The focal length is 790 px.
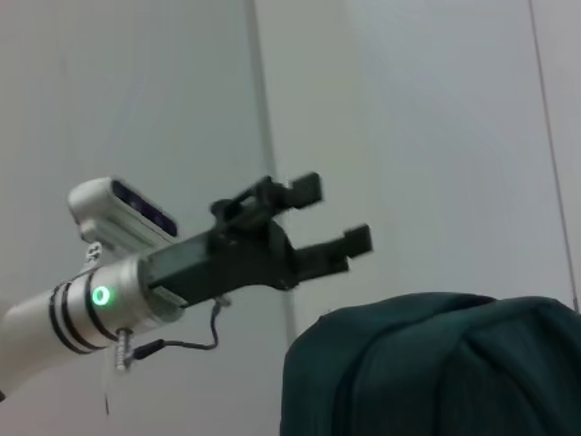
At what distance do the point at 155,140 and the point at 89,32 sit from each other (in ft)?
0.685

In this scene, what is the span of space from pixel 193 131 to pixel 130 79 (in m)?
0.137

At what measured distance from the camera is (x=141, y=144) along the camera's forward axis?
1.351 m

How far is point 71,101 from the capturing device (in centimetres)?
132.6

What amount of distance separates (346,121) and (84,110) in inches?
18.97

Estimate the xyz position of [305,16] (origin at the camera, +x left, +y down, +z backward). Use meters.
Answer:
(-0.022, -0.301, -1.186)

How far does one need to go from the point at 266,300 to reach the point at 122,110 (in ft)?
1.357

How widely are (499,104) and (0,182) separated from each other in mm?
856

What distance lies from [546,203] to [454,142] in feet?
0.487

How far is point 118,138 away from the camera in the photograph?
52.86 inches

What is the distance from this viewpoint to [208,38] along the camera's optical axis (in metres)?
1.374

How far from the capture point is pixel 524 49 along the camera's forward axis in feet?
2.490

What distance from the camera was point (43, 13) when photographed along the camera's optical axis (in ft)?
4.320

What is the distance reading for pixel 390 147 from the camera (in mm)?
1005

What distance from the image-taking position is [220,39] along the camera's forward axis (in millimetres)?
1379

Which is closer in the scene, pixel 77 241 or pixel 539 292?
pixel 539 292

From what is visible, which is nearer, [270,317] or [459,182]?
[459,182]

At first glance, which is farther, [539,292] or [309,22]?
[309,22]

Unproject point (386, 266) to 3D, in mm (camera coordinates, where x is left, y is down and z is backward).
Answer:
(-127, 64, -1045)

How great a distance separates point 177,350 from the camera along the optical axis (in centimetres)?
137.3

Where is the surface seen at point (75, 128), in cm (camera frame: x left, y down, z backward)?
(36.1, -14.9, -132.9)
